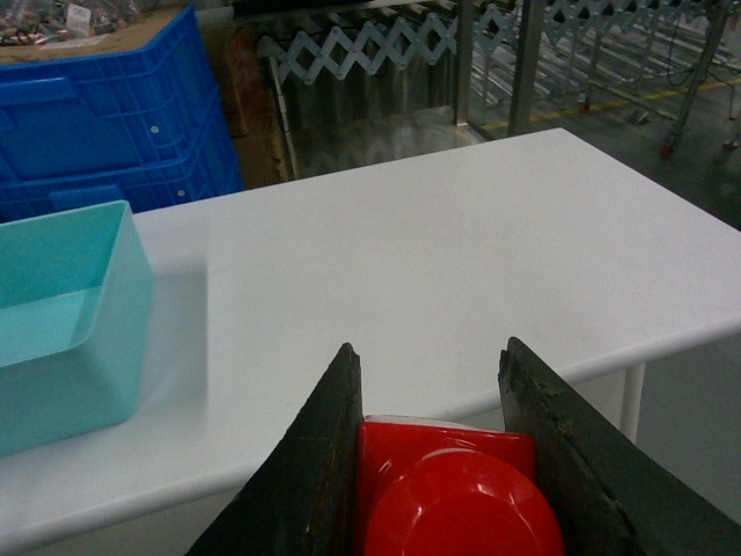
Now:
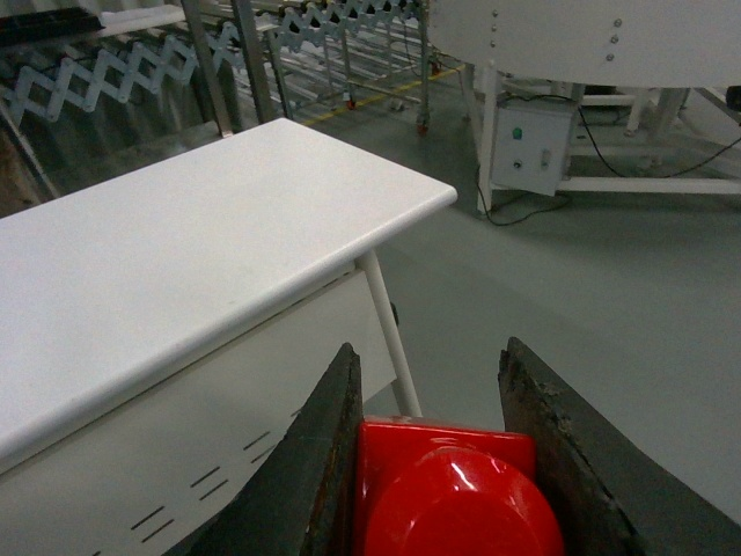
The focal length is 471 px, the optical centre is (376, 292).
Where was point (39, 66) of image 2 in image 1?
[308, 31]
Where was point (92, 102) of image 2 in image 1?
[344, 71]
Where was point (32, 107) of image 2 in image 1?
[296, 69]
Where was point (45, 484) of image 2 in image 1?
hidden
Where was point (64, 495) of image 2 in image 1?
hidden
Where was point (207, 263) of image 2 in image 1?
[479, 300]
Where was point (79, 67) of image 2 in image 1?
[343, 36]
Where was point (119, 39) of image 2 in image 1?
[383, 13]
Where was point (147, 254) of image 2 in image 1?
[409, 266]
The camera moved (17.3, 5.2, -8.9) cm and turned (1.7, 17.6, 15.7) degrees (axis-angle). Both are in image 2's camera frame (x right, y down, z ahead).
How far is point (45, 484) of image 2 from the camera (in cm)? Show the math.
In image 1: hidden, so can't triangulate
Estimated depth ≈ 49.6 cm
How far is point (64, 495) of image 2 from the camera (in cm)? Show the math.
In image 1: hidden, so can't triangulate
Estimated depth ≈ 51.9 cm
